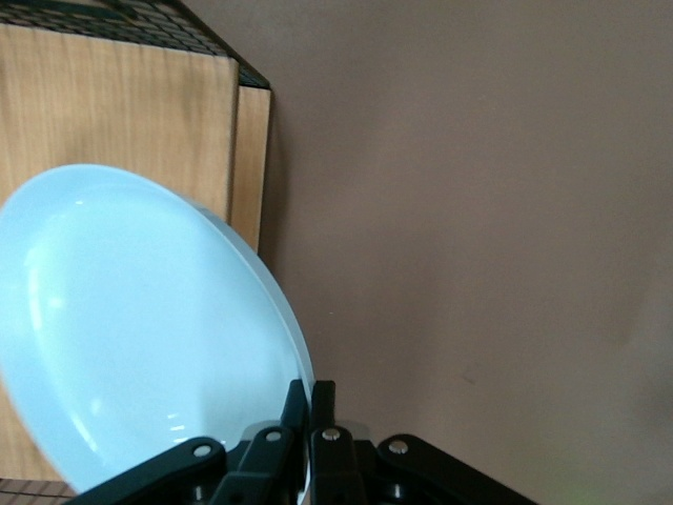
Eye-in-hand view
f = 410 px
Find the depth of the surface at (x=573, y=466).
50.9 centimeters
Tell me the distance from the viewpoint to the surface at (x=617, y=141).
38.9 centimeters
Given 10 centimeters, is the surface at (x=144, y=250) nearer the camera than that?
no
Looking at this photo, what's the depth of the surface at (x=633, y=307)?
44.5 centimeters
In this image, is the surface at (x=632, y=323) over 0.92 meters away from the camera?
no
